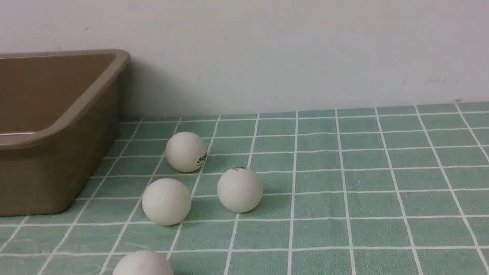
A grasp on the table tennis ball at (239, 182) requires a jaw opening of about 0.039 m.
